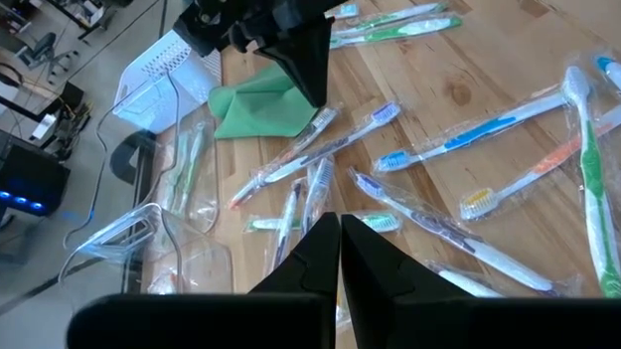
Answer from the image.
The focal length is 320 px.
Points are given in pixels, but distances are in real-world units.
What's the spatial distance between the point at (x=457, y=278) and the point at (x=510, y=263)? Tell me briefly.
roughly 37 mm
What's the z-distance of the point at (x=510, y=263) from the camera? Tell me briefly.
It's 227 mm away.
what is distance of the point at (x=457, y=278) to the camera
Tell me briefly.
About 240 mm from the camera.
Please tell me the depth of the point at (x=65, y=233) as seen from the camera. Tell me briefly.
Looks like 2620 mm.
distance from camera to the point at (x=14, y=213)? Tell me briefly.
I'd estimate 3087 mm.
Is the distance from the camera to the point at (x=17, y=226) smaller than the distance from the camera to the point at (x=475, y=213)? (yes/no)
no
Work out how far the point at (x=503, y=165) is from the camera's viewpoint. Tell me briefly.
The point at (x=503, y=165) sits about 267 mm away.
